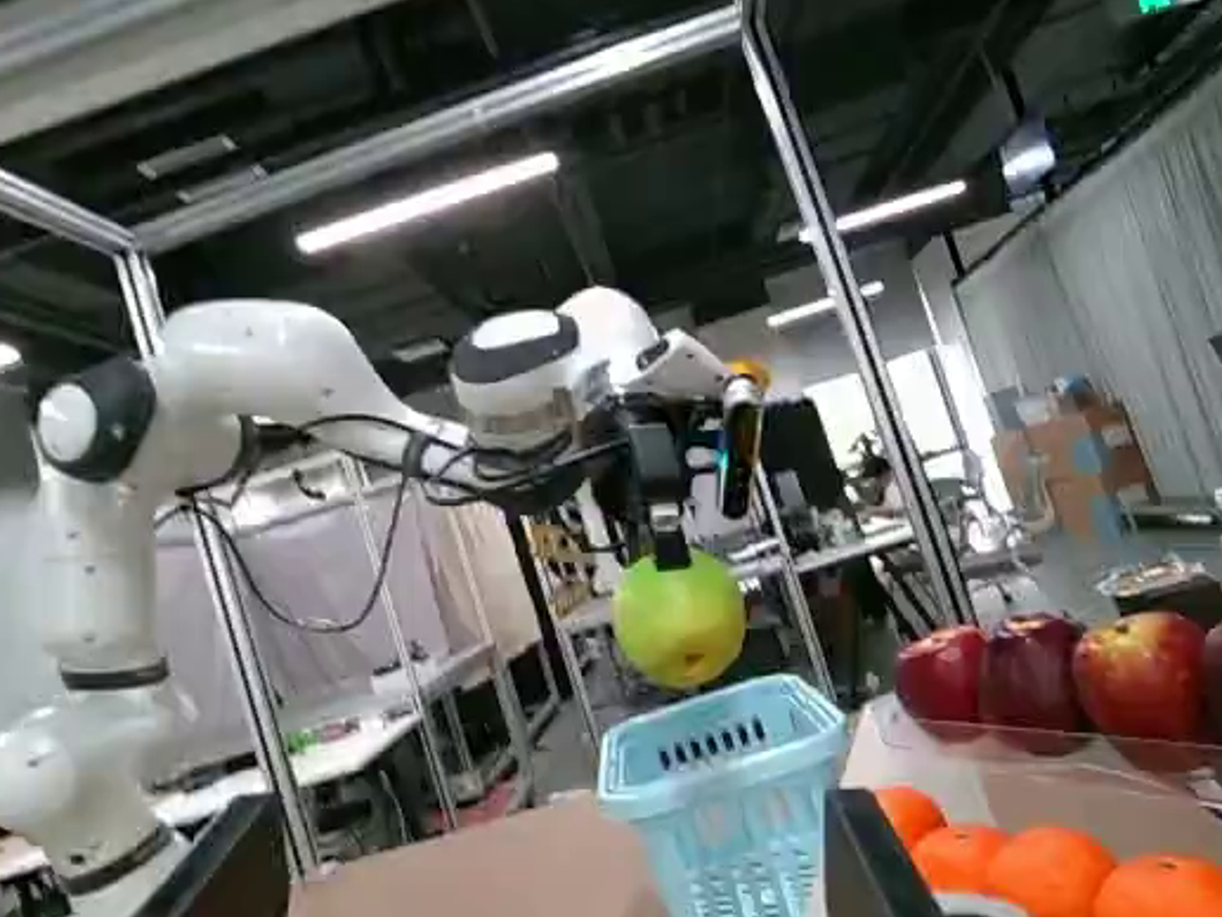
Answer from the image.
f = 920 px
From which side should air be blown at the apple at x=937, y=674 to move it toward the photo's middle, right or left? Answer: right
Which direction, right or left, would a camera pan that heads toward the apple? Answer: right
